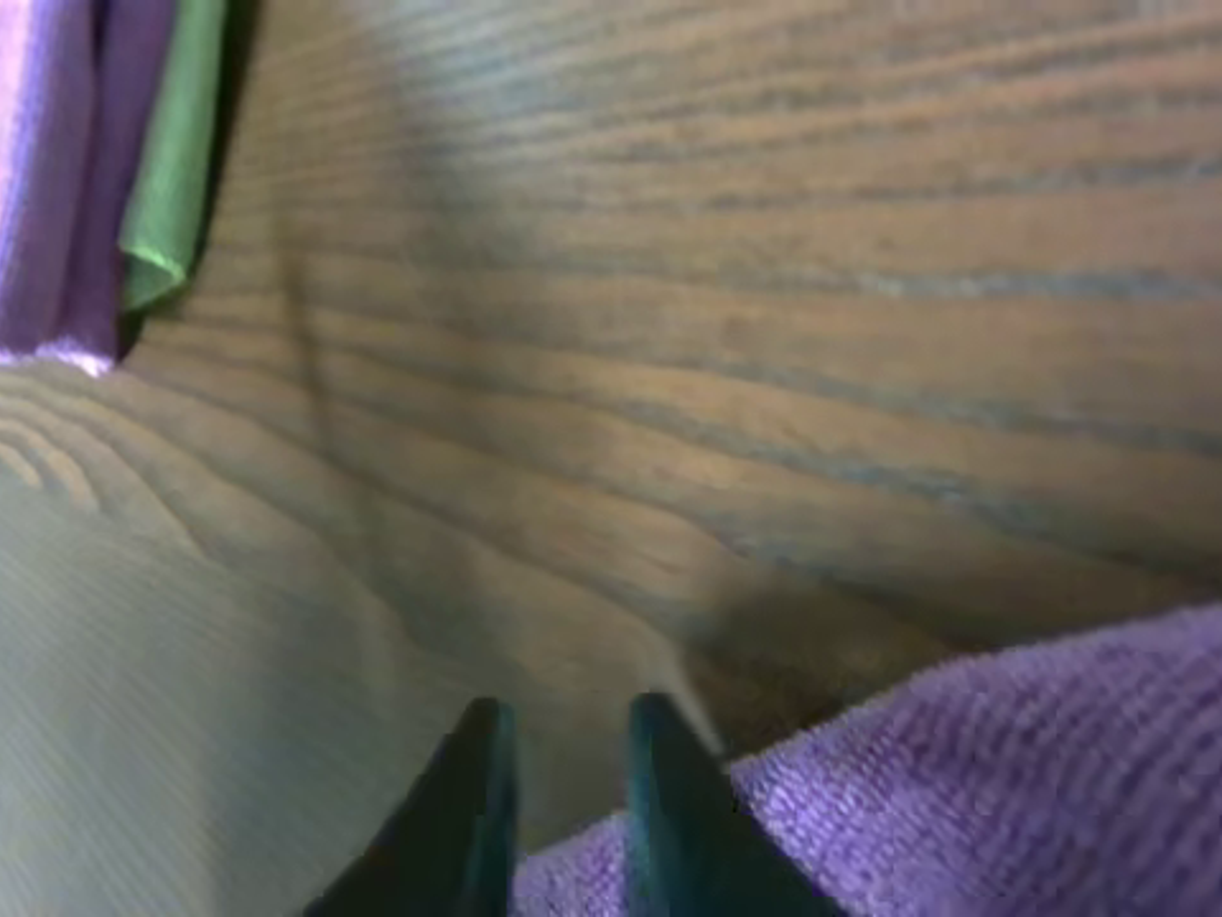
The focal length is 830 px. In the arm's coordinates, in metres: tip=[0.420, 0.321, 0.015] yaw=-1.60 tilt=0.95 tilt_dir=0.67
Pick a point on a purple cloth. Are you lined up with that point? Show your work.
Purple cloth: at (1131, 767)
Where the gripper would land if it went straight down: (673, 744)
Error right in the image: about 0.055 m
Error up in the image: about 0.003 m
Image right, in the arm's axes = (cos(yaw), sin(yaw)) = (cos(-1.60), sin(-1.60)) = (-0.029, -1.000)
Image up, in the arm's axes = (-sin(yaw), cos(yaw)) = (1.000, -0.029)
Move = error right * image right + error up * image up = 0.055 * (-0.029, -1.000) + 0.003 * (1.000, -0.029) = (0.001, -0.055) m
Target = tip + move = (0.420, 0.321) + (0.001, -0.055) = (0.421, 0.266) m
Length of the move = sqrt(0.001^2 + (-0.055)^2) = 0.055 m
Lined up (within 0.02 m)? 0.055 >= 0.02, so no
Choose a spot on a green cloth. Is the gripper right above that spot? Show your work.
Green cloth: at (164, 220)
Where the gripper would land if it went straight down: (673, 744)
Error right in the image: about -0.155 m
Error up in the image: about 0.131 m
Image right, in the arm's axes = (cos(yaw), sin(yaw)) = (cos(-1.60), sin(-1.60)) = (-0.029, -1.000)
Image up, in the arm's axes = (-sin(yaw), cos(yaw)) = (1.000, -0.029)
Move = error right * image right + error up * image up = -0.155 * (-0.029, -1.000) + 0.131 * (1.000, -0.029) = (0.135, 0.151) m
Target = tip + move = (0.420, 0.321) + (0.135, 0.151) = (0.555, 0.472) m
Length of the move = sqrt(0.135^2 + 0.151^2) = 0.203 m
Lined up (within 0.02 m)? 0.203 >= 0.02, so no
